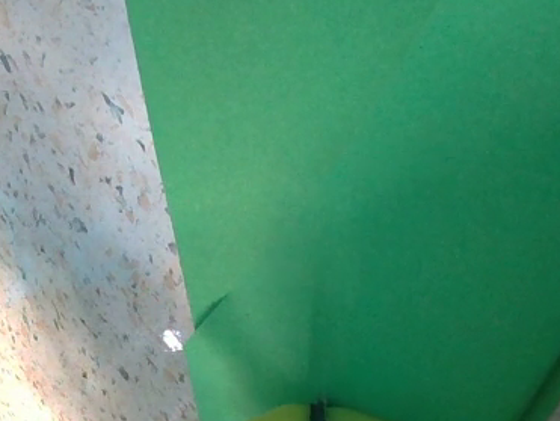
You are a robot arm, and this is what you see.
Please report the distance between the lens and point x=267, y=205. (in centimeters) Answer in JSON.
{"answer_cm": 8.5}
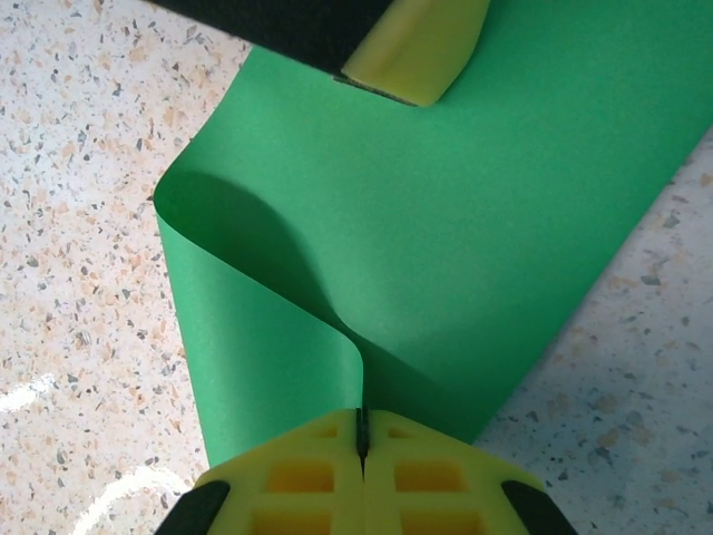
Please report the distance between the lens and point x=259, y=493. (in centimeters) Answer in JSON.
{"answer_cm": 6.1}
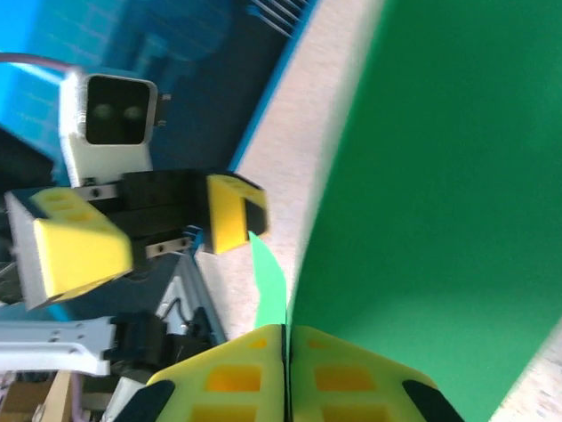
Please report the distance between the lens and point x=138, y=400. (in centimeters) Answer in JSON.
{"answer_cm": 5.8}
